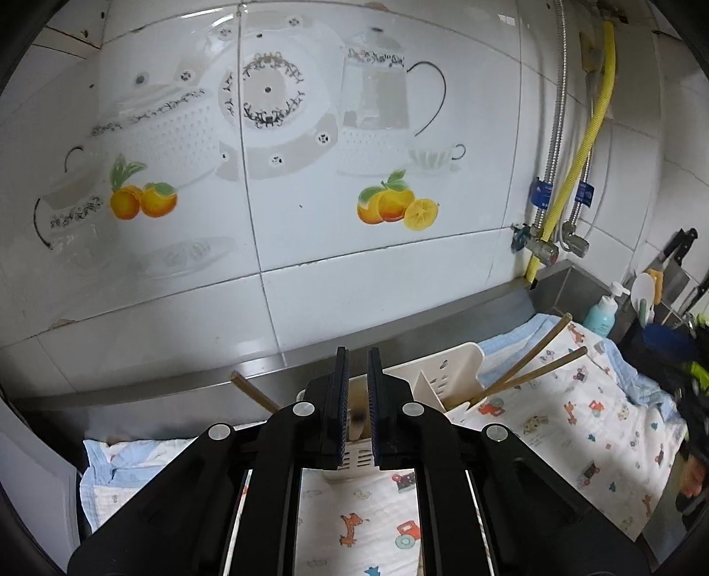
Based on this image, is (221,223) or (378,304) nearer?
(221,223)

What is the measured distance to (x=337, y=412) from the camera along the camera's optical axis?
80 millimetres

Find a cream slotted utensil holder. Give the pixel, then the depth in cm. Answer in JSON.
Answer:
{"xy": [448, 372], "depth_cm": 29.4}

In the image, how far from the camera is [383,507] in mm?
245

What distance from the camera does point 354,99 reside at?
0.637ft

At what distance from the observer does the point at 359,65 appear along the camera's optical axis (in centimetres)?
17.7

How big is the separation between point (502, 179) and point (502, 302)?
211 millimetres

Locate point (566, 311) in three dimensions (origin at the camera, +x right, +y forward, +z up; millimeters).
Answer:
(520, 532, -62)

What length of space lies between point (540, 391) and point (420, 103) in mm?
461

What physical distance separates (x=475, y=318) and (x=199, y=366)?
1.315 feet

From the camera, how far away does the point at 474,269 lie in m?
0.38

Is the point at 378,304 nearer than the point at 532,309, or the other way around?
the point at 378,304

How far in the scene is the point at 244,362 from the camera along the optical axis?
0.29 meters

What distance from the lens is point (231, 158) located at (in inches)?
7.23

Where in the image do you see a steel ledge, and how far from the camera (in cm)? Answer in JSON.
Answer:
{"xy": [405, 331], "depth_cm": 34.9}

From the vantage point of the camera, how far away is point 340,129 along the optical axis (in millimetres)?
206

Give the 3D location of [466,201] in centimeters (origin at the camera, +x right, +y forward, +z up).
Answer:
(13.3, 30.5, 10.4)

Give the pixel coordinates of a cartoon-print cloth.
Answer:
(576, 421)

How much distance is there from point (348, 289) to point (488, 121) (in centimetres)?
26.4

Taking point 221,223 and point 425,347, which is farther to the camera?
point 425,347
